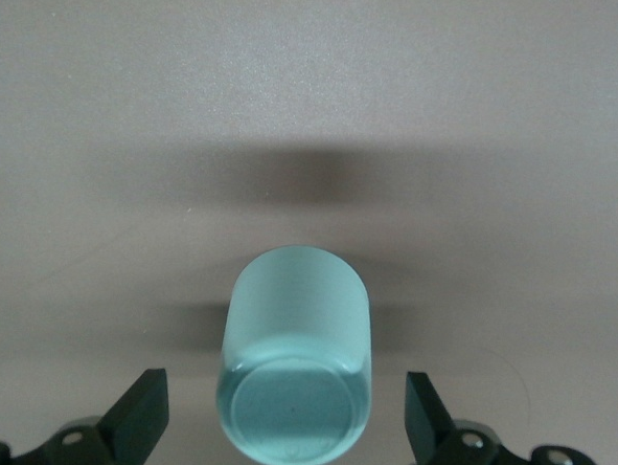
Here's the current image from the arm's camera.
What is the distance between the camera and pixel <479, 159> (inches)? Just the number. 7.9
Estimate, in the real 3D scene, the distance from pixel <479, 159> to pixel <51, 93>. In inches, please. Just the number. 8.3
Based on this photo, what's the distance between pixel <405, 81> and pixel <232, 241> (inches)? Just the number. 4.6
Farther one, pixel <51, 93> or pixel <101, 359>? pixel <101, 359>
